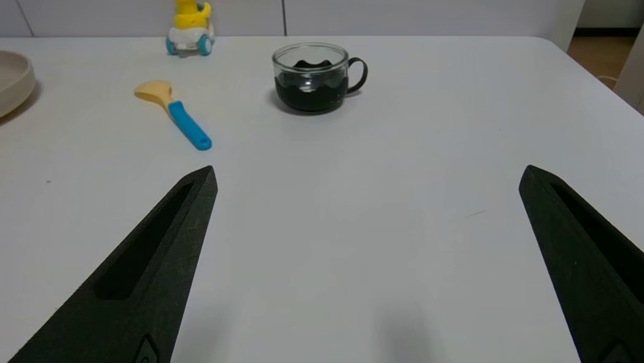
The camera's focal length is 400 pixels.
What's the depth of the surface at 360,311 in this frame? Maybe 22.5 cm.
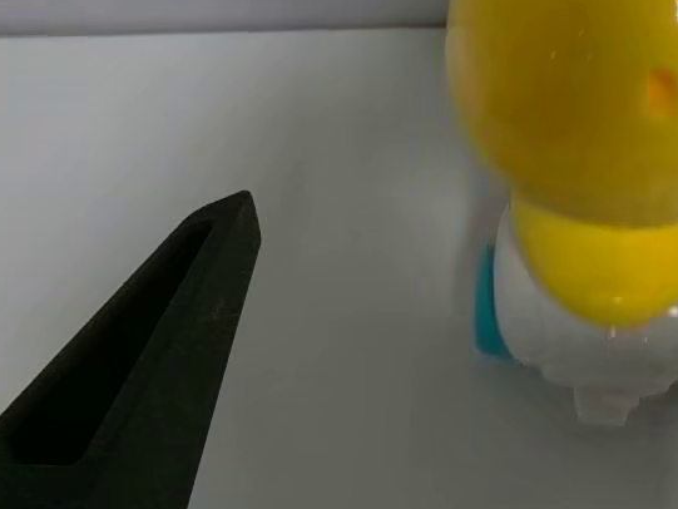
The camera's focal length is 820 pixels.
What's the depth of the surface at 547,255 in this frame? Maybe 13.9 cm.
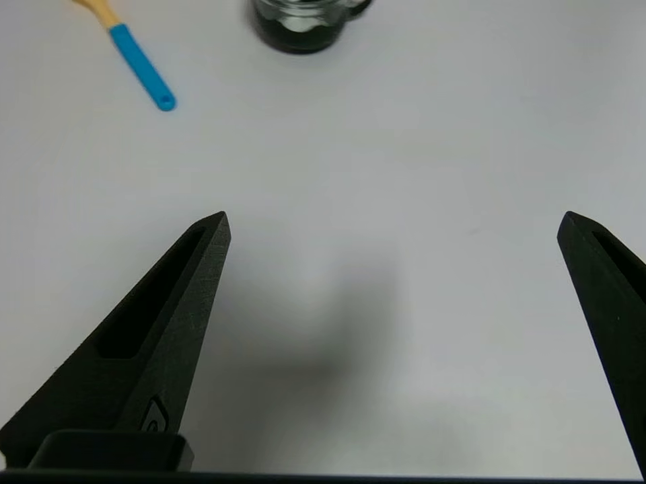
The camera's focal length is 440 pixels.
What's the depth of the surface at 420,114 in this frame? Maybe 33.9 cm.
